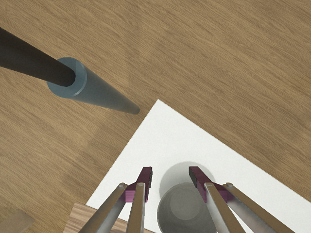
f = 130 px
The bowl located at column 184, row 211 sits 294 mm from the camera.
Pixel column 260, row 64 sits 1247 mm from the camera.
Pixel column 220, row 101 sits 1239 mm from the camera.
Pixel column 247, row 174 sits 300 mm from the camera.
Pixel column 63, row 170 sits 1228 mm from the camera.
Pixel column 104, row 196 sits 300 mm from the camera.
